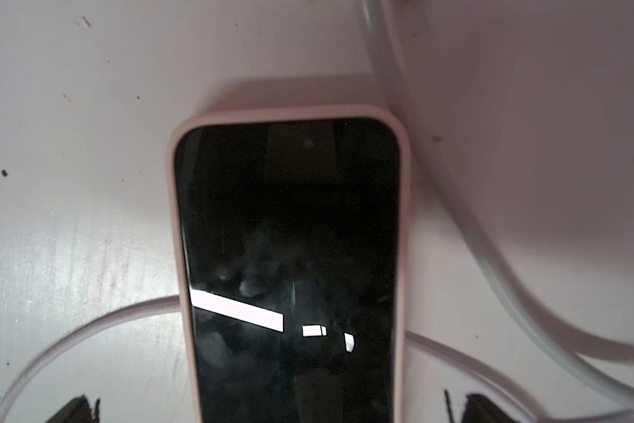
The approach depth from the fingertips to the phone at column 287, row 183 is about 2 in.
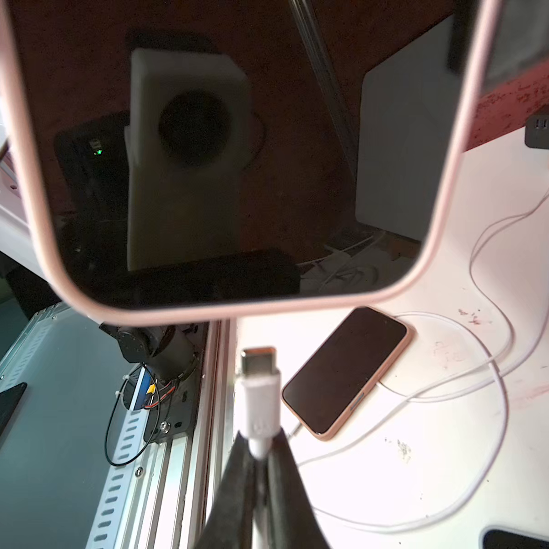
The approach depth from the fingertips to the phone at column 346, row 367 is about 8 in.
